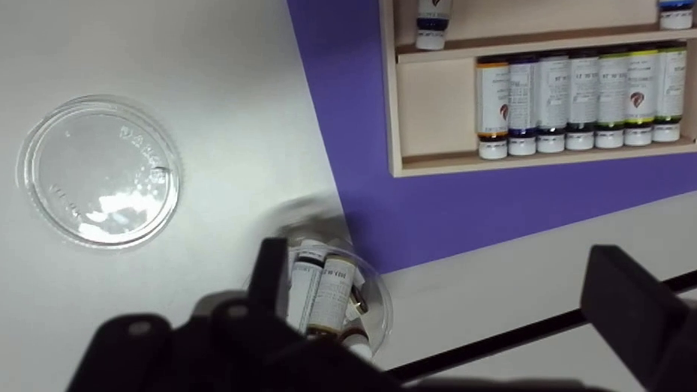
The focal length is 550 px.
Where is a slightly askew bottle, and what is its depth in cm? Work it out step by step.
Location: (671, 56)
Opposite edges: (666, 141), (673, 42)
Size in pixels = sqrt((673 - 666)^2 + (141 - 42)^2) = 99 px
Real size ≈ 7.8 cm
Depth = focal length * real size / size in pixels = 550 * 7.8 / 99 = 43.3 cm
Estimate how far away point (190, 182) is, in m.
0.442
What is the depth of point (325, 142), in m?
0.442
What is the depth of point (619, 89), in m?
0.431
